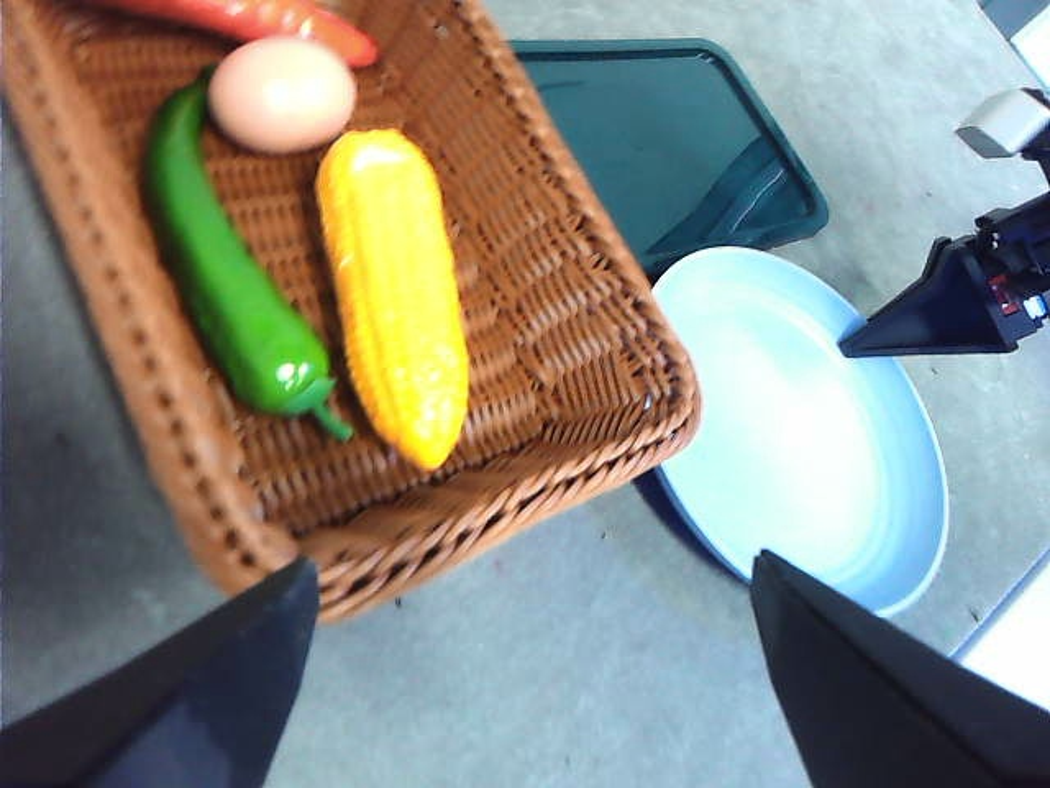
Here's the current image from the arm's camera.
length (the corn) = 13.5cm
